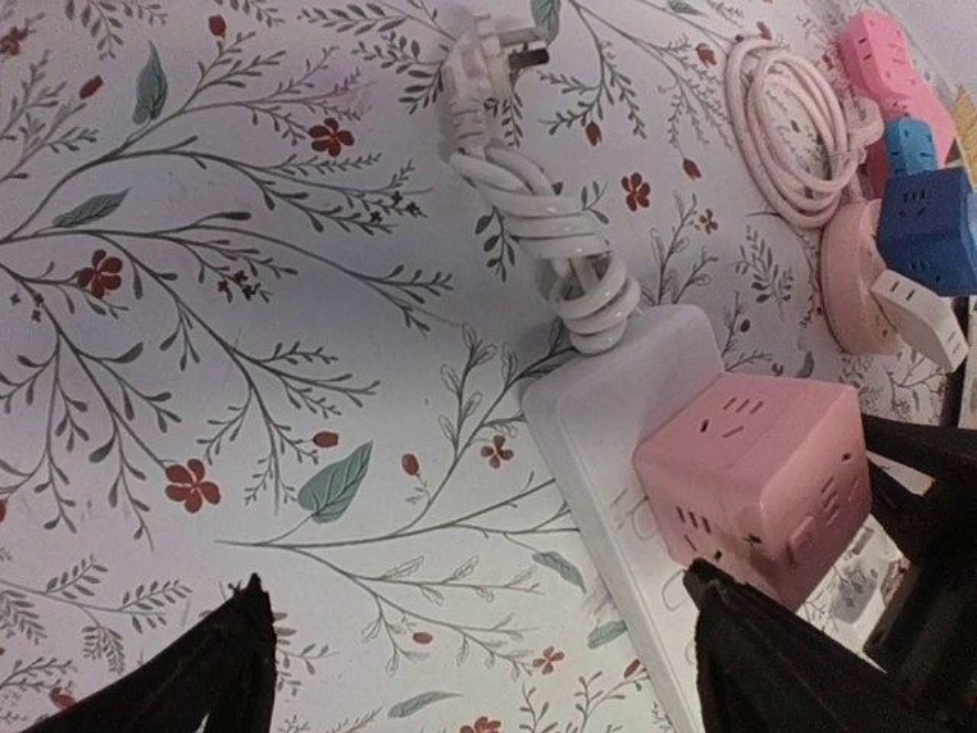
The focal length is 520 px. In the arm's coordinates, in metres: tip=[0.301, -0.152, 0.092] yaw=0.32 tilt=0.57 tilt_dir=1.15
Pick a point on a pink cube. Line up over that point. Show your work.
Pink cube: at (754, 477)
Where the gripper would land: (386, 500)
Error right in the image ≈ 0.085 m
Error up in the image ≈ 0.017 m
Image right, in the arm's axes = (cos(yaw), sin(yaw)) = (cos(0.32), sin(0.32)) = (0.949, 0.315)
Image up, in the arm's axes = (-sin(yaw), cos(yaw)) = (-0.315, 0.949)
Move = error right × image right + error up × image up = 0.085 × (0.949, 0.315) + 0.017 × (-0.315, 0.949) = (0.075, 0.043) m
Goal = tip + move = (0.301, -0.152) + (0.075, 0.043) = (0.376, -0.109) m
Distance to move = √(0.075² + 0.043²) = 0.086 m
Lined up already (within 0.02 m)? 0.086 ≥ 0.02, so no
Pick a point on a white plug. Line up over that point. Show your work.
White plug: at (924, 319)
Where the gripper would land: (386, 500)
Error right in the image ≈ 0.251 m
Error up in the image ≈ 0.067 m
Image right, in the arm's axes = (cos(yaw), sin(yaw)) = (cos(0.32), sin(0.32)) = (0.949, 0.315)
Image up, in the arm's axes = (-sin(yaw), cos(yaw)) = (-0.315, 0.949)
Move = error right × image right + error up × image up = 0.251 × (0.949, 0.315) + 0.067 × (-0.315, 0.949) = (0.217, 0.143) m
Goal = tip + move = (0.301, -0.152) + (0.217, 0.143) = (0.518, -0.009) m
Distance to move = √(0.217² + 0.143²) = 0.260 m
Lined up already (within 0.02 m)? 0.260 ≥ 0.02, so no
